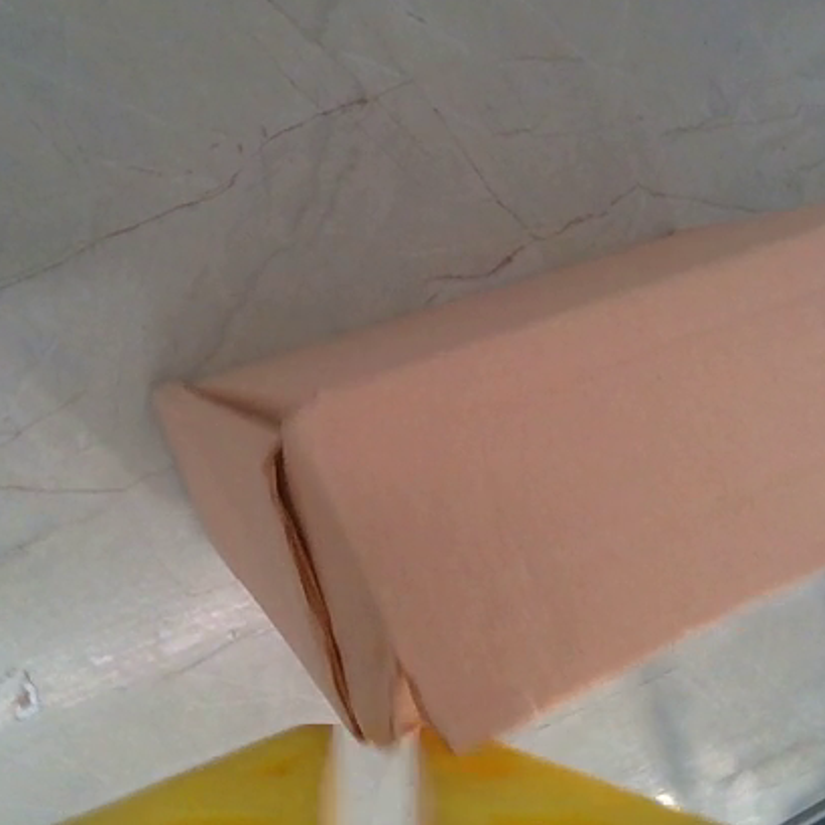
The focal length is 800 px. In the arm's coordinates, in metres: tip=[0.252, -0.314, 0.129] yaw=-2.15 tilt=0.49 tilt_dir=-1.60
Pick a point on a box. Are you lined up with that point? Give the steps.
Box: pixel (487, 497)
Where the gripper would land: (186, 531)
Error right in the picture ≈ 0.012 m
Error up in the picture ≈ 0.033 m
Picture right, in the arm's axes = (cos(yaw), sin(yaw)) = (cos(-2.15), sin(-2.15)) = (-0.547, -0.837)
Picture up, in the arm's axes = (-sin(yaw), cos(yaw)) = (0.837, -0.547)
Move = error right × picture right + error up × picture up = 0.012 × (-0.547, -0.837) + 0.033 × (0.837, -0.547) = (0.021, -0.028) m
Goal = tip + move = (0.252, -0.314) + (0.021, -0.028) = (0.273, -0.342) m
Length of the move = √(0.021² + (-0.028)²) = 0.035 m
Lined up (within 0.02 m)? 0.035 ≥ 0.02, so no
